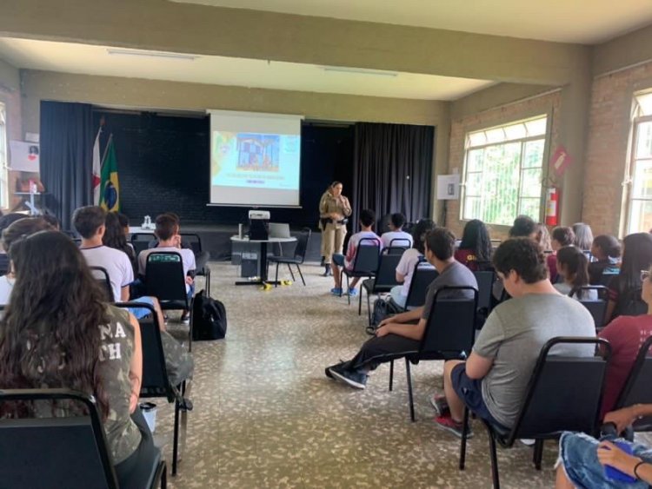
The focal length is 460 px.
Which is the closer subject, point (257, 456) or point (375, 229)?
point (257, 456)

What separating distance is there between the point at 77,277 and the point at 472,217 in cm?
779

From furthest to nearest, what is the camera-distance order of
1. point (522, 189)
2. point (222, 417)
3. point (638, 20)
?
point (522, 189), point (638, 20), point (222, 417)

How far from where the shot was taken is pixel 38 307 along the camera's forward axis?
1.13 m

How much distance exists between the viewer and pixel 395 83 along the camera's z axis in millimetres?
7312

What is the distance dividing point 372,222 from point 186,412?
346 centimetres

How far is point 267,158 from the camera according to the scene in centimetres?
802

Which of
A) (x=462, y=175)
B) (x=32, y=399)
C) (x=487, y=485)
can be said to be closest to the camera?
(x=32, y=399)

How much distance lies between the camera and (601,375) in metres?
1.61

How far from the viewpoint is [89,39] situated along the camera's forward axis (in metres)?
4.39

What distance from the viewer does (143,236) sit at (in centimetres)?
635

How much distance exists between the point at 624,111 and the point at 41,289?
5.69 meters

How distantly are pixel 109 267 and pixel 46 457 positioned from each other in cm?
186

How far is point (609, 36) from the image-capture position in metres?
5.05

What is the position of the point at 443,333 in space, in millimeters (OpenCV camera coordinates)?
(632, 480, 2479)

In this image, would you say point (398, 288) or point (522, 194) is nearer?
point (398, 288)

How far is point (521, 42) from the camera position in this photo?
17.4 ft

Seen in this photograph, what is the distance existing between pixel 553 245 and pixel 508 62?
8.23 feet

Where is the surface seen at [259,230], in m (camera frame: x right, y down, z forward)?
(-0.82, -0.17, 5.70)

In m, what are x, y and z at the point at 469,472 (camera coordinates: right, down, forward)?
(0.65, 1.03, 2.09)

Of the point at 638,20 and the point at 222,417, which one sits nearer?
the point at 222,417

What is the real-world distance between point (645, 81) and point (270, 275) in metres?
5.07

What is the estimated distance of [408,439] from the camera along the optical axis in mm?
2363
